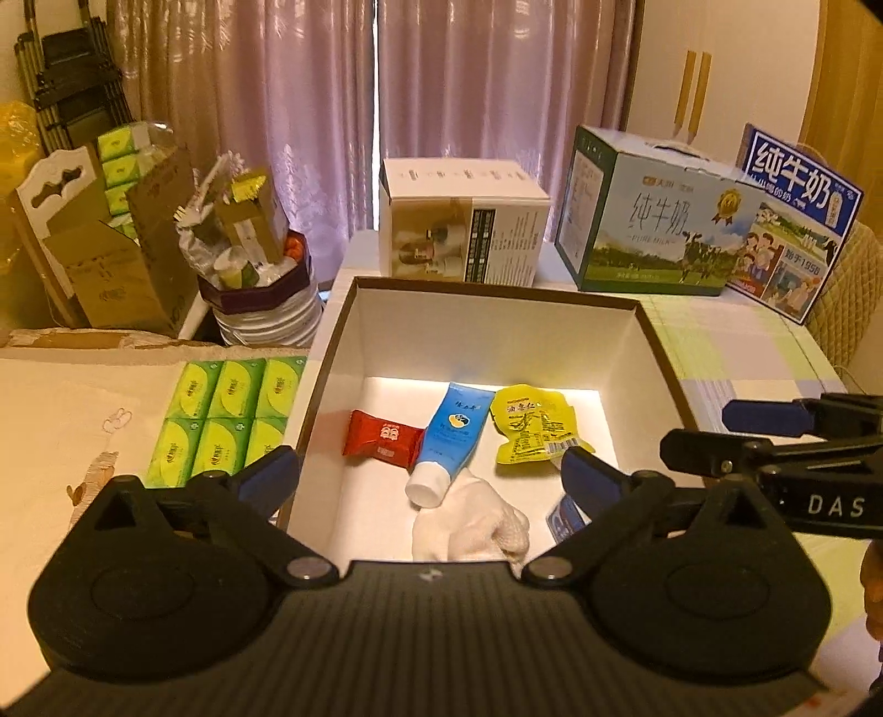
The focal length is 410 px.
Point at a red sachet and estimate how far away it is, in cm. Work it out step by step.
Position in the image: (381, 435)
Edge pixels: (378, 459), (388, 420)
Apparent size = sqrt((388 - 378)^2 + (459 - 420)^2) = 40 px
True size: about 3.3 cm
Depth = focal length * true size / apparent size = 410 * 3.3 / 40 = 33.8 cm
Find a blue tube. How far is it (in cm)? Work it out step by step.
Position in the image: (450, 441)
Edge pixels: (423, 437), (470, 456)
Apparent size = sqrt((470 - 423)^2 + (456 - 437)^2) = 51 px
True size: about 4.0 cm
Depth = focal length * true size / apparent size = 410 * 4.0 / 51 = 32.2 cm
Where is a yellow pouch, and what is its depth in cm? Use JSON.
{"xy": [526, 424], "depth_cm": 34.2}
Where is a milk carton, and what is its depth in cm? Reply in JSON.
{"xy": [645, 215], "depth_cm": 44.5}
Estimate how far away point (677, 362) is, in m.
0.438
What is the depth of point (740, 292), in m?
0.560
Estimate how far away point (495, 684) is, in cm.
3.7
